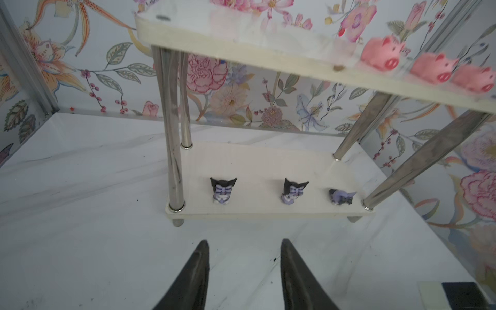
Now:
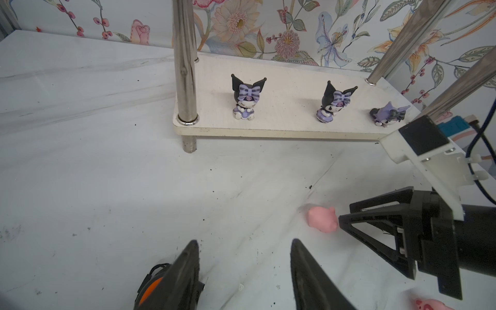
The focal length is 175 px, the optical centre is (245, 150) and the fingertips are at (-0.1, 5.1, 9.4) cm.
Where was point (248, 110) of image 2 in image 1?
[223, 199]
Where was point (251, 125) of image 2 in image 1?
[226, 209]
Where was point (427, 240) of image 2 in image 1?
out of view
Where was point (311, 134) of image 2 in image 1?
[275, 215]
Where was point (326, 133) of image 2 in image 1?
[288, 214]
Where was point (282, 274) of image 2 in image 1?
out of view
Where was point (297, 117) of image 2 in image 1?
[265, 199]
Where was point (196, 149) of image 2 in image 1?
[183, 224]
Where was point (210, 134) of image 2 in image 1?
[193, 217]
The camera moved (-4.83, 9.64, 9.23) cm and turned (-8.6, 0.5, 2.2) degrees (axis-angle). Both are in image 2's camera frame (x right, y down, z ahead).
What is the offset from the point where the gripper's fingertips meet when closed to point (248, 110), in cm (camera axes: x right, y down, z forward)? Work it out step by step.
Match in image 1: (223, 199)
Lens distortion: small, but non-square pixels can throw off triangulation
Estimated depth ≈ 26.5 cm
Right of the camera ≈ 0.4 cm
Down from the camera ≈ -5.6 cm
Offset = (right, down, depth) − fingertips = (0.4, -5.6, 26.5) − (-0.1, 5.1, 9.4) = (0.5, -10.7, 17.1) cm
Between the fingers? no
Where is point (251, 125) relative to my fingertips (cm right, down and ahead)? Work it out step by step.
Match in image 1: (226, 209)
Lens distortion: small, but non-square pixels can throw off triangulation
Estimated depth ≈ 27.1 cm
Right of the camera ≈ 1.0 cm
Down from the camera ≈ -3.7 cm
Offset = (right, down, depth) − fingertips = (1.0, -3.7, 27.1) − (-0.1, 5.1, 9.4) = (1.1, -8.8, 17.7) cm
Between the fingers? no
